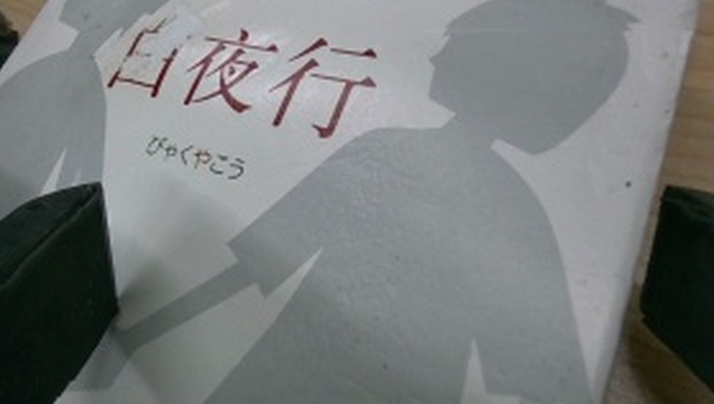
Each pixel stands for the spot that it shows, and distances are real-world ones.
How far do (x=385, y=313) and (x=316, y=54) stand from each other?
0.049 meters

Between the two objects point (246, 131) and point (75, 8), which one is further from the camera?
point (75, 8)

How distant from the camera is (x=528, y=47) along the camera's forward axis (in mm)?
92

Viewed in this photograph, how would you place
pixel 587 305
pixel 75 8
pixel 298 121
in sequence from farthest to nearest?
pixel 75 8
pixel 298 121
pixel 587 305

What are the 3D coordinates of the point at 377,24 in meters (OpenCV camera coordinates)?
(0.004, -0.033, 0.101)

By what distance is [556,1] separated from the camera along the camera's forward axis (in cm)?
9.5

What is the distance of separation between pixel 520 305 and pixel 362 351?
0.023 metres

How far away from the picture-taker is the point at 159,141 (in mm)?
101

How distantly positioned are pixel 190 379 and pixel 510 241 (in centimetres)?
5.3

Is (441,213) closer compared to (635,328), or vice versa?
(441,213)

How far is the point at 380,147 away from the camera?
0.312 feet

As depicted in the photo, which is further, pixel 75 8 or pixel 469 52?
pixel 75 8

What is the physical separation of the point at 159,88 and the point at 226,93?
1.7 cm

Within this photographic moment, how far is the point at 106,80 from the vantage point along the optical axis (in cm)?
11.9

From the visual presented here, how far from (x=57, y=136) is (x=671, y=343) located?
11.7cm

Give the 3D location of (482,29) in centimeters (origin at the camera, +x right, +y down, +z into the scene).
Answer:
(2.1, -3.0, 9.5)

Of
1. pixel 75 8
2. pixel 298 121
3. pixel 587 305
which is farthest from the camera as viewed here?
pixel 75 8

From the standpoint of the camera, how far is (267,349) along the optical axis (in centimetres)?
8.4

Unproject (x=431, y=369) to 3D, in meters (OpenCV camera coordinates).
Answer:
(0.010, 0.023, 0.078)

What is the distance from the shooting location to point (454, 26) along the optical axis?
97 mm

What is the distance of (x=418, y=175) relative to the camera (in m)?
0.091

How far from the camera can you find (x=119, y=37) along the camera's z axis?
122 millimetres

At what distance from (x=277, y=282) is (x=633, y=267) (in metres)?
0.050
